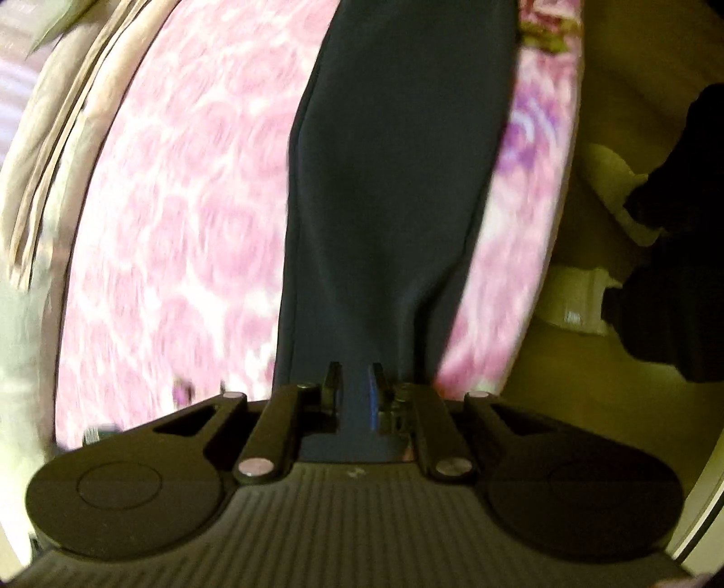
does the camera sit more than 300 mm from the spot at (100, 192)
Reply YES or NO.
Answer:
YES
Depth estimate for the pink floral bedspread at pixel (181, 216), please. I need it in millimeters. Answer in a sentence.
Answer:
Its depth is about 349 mm.
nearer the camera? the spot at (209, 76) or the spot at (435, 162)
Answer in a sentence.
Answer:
The spot at (435, 162) is nearer.
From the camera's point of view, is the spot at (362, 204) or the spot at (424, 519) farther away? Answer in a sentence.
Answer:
The spot at (362, 204) is farther.
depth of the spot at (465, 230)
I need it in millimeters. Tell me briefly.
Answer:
Around 226 mm.
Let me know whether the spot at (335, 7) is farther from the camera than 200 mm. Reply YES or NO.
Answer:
YES
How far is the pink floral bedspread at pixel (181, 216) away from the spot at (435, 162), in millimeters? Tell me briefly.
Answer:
289 mm or so.
